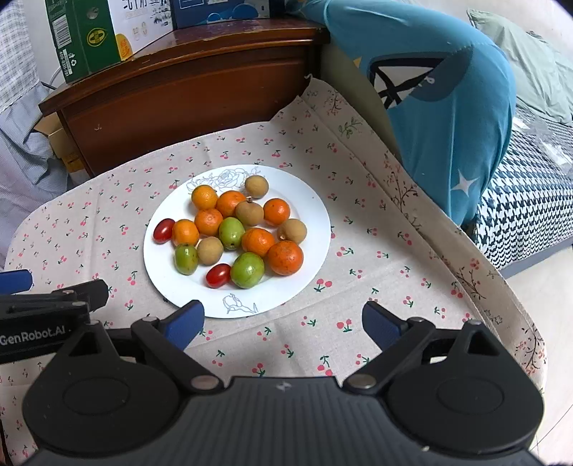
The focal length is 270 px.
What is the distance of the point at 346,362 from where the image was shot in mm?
209

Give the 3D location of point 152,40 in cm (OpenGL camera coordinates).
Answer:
(-25.4, 38.9, -36.1)

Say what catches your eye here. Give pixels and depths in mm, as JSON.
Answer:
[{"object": "lone longan", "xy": [256, 186], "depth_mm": 303}, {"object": "white plate", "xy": [307, 229], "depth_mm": 284}, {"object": "green jujube", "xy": [247, 269], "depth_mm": 236}, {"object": "large orange", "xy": [285, 257], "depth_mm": 239}]

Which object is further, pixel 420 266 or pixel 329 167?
pixel 329 167

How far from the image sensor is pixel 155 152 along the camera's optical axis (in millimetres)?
391

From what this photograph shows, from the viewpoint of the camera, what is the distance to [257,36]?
302mm

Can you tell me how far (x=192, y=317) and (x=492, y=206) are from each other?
0.327 metres

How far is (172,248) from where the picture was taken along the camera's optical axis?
0.909 feet

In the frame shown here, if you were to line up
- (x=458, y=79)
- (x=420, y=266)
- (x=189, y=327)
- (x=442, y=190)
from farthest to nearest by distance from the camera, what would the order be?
(x=420, y=266) > (x=442, y=190) > (x=458, y=79) > (x=189, y=327)

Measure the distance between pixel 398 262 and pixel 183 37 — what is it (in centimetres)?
46.9

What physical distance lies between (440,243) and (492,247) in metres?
0.188

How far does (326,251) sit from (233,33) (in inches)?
13.00

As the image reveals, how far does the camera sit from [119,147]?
40.1 centimetres

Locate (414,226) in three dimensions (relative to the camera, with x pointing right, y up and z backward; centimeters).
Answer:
(13.5, 1.6, -25.0)

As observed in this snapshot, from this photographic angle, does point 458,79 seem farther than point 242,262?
No

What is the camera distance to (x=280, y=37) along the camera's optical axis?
0.310 metres

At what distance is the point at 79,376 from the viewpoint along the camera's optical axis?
0.047m

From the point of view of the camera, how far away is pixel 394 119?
22.3 cm
